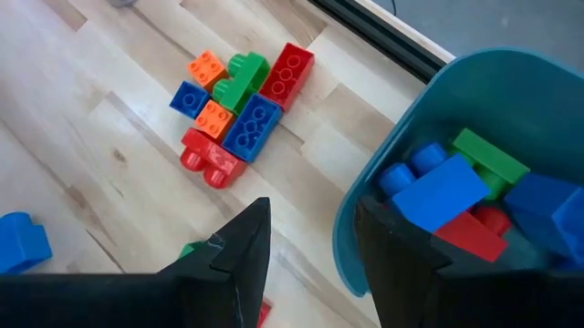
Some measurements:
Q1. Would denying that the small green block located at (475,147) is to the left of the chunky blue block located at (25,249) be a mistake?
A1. no

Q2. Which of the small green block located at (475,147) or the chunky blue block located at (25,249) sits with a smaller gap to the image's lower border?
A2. the chunky blue block

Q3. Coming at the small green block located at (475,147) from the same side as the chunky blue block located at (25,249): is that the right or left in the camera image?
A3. left

